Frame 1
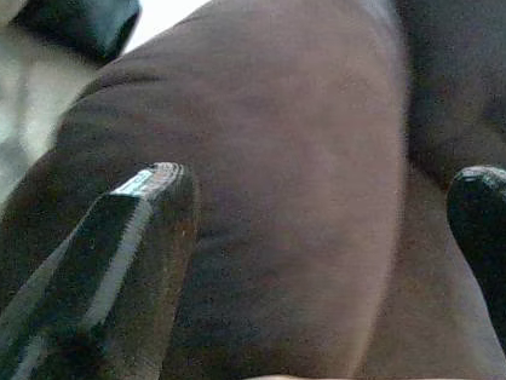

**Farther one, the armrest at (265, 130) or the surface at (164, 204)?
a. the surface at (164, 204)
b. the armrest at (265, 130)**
b. the armrest at (265, 130)

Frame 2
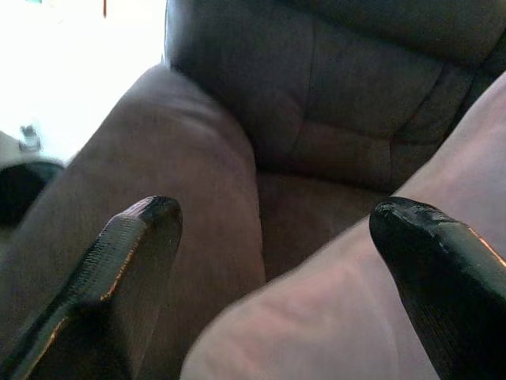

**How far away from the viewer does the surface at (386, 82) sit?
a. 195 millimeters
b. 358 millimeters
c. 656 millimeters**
c. 656 millimeters

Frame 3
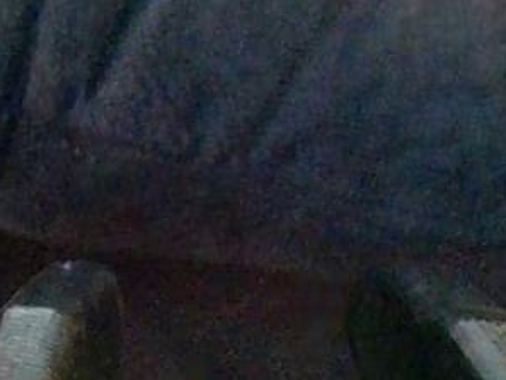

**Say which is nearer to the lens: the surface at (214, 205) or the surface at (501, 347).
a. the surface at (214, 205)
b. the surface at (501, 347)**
b. the surface at (501, 347)

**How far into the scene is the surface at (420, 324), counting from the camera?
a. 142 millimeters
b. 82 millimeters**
b. 82 millimeters

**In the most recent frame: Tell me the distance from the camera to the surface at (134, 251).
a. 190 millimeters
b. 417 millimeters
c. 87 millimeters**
a. 190 millimeters

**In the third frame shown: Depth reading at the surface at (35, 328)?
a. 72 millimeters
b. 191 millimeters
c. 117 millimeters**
a. 72 millimeters

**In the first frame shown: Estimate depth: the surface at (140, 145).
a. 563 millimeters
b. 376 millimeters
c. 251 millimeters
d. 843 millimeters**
c. 251 millimeters

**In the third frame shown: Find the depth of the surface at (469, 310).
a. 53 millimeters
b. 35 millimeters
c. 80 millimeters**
c. 80 millimeters

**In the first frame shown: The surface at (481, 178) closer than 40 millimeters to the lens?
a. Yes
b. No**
b. No

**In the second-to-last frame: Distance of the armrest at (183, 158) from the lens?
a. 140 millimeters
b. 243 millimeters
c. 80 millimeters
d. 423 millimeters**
d. 423 millimeters

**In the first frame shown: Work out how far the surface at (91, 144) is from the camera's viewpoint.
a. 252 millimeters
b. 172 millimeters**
a. 252 millimeters

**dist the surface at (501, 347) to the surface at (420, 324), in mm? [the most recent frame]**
11 millimeters

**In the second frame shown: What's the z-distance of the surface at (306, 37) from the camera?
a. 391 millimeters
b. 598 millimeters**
b. 598 millimeters

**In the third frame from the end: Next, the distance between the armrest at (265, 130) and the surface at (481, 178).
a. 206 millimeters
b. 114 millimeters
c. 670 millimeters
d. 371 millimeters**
a. 206 millimeters

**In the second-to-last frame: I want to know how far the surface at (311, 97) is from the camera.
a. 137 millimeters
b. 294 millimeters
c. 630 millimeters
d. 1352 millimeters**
c. 630 millimeters

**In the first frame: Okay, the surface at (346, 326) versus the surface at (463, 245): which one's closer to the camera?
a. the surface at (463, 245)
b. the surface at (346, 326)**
a. the surface at (463, 245)

